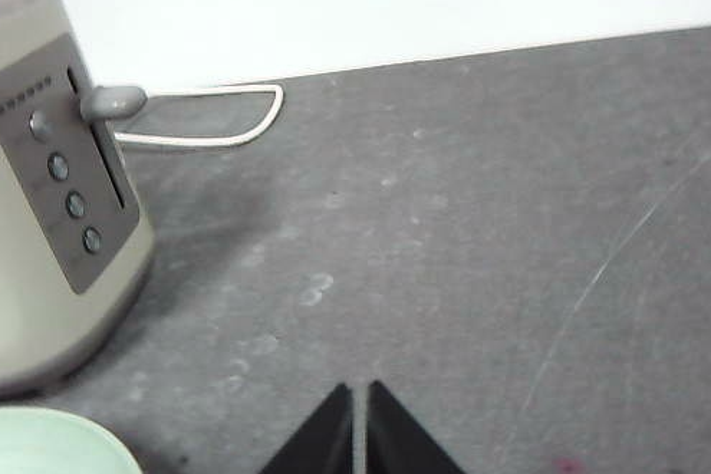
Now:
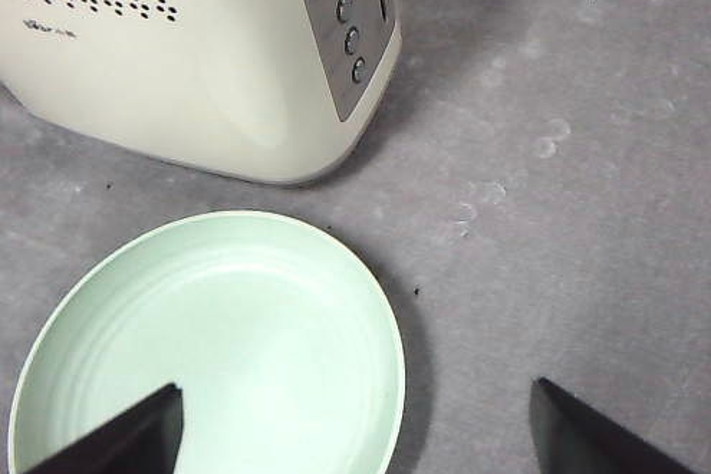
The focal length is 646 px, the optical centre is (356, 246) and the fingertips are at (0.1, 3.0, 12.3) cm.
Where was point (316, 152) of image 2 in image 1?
[47, 333]
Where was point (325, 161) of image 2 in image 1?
[61, 343]
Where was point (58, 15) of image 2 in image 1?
out of view
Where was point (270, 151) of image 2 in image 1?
out of view
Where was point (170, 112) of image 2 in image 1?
out of view
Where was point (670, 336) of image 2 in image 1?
[471, 419]
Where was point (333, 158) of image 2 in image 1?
[73, 340]
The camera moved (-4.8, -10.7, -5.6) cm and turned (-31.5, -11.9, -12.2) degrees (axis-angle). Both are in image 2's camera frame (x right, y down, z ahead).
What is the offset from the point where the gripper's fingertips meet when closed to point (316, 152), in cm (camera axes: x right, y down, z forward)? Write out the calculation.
Match in image 1: (47, 333)
Lens distortion: small
Corrected for the turn = (47, 333) rotated by (31.5, 11.9, 12.2) degrees = (206, -89)
Shift in y = -89 − 152 = -241 px
Pixels from centre = -89 − 246 = -335 px
Depth = (focal length × move down − pixels from centre × move ahead) ÷ shift = (646 × (-10.7) − (-335) × (-5.6)) ÷ (-241) = (-6912.2 − 1876) ÷ (-241) = -8788.2 ÷ (-241) = 36.5 cm
Right of the camera = (x − centre x) × depth ÷ focal length = (316 − 356) × 36.5 ÷ 646 = -2.3 cm
Down from the camera = (y − centre y) × depth ÷ focal length = (152 − 246) × 36.5 ÷ 646 = -5.3 cm
Offset = (right, down, depth) − fingertips = (-2.3, -5.3, 36.5) − (0.1, 3.0, 12.3) = (-2.4, -8.3, 24.2) cm
Would closing now pinch that exact spot? no
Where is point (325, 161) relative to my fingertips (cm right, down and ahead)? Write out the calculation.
Match in image 1: (61, 343)
Lens distortion: small
Corrected for the turn = (61, 343) rotated by (31.5, 11.9, 12.2) degrees = (219, -75)
Shift in y = -75 − 161 = -236 px
Pixels from centre = -75 − 246 = -321 px
Depth = (focal length × move down − pixels from centre × move ahead) ÷ shift = (646 × (-10.7) − (-321) × (-5.6)) ÷ (-236) = (-6912.2 − 1797.6) ÷ (-236) = -8709.8 ÷ (-236) = 36.9 cm
Right of the camera = (x − centre x) × depth ÷ focal length = (325 − 356) × 36.9 ÷ 646 = -1.8 cm
Down from the camera = (y − centre y) × depth ÷ focal length = (161 − 246) × 36.9 ÷ 646 = -4.9 cm
Offset = (right, down, depth) − fingertips = (-1.8, -4.9, 36.9) − (0.1, 3.0, 12.3) = (-1.9, -7.9, 24.6) cm
Would closing now pinch that exact spot? no
